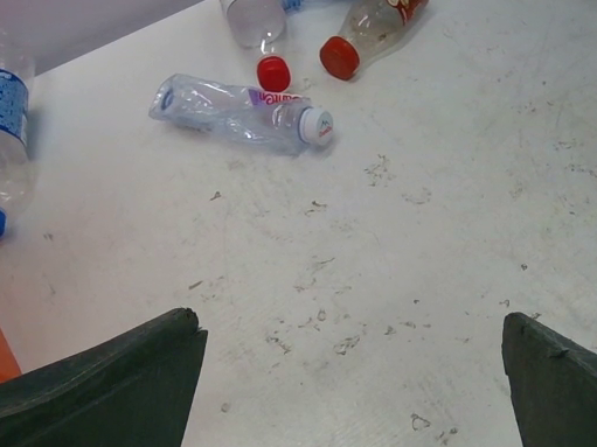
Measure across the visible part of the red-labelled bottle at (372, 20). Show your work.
Real span ≈ 6.0 cm
Edge pixels: (351, 6), (399, 40)
Span in pixels = √((399 - 351)² + (40 - 6)²) = 59 px
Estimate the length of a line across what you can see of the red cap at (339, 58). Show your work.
Real span ≈ 4.1 cm
Edge pixels: (325, 44), (355, 74)
Span in pixels = √((355 - 325)² + (74 - 44)²) = 42 px
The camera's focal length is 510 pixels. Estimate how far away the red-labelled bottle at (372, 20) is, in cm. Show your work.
Distance from the camera = focal length · real span / span in pixels = 510 · 6.0 / 59 = 51.9 cm
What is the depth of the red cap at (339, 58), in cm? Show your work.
Distance from the camera = focal length · real span / span in pixels = 510 · 4.1 / 42 = 49.8 cm
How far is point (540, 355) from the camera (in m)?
0.116
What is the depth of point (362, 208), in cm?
45.2
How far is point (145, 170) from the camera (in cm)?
48.7
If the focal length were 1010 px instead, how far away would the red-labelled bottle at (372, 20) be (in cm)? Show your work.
Distance from the camera = focal length · real span / span in pixels = 1010 · 6.0 / 59 = 102.7 cm
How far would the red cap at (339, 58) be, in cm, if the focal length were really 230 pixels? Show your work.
Distance from the camera = focal length · real span / span in pixels = 230 · 4.1 / 42 = 22.5 cm
